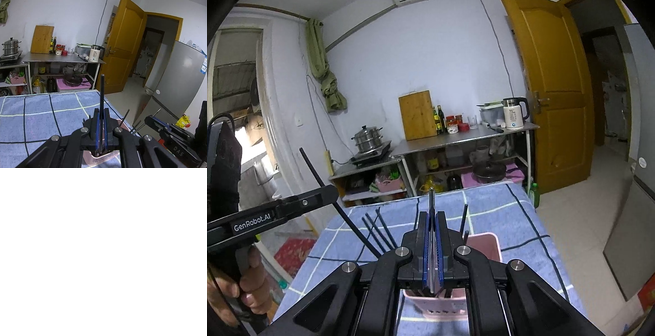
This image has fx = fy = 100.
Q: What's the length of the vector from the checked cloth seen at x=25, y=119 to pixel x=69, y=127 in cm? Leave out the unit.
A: 23
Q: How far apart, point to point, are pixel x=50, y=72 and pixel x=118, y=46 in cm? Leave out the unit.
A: 121
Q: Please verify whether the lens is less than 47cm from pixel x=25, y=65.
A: no
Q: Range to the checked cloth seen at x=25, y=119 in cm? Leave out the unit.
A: 31
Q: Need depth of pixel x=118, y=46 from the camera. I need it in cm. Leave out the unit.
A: 153
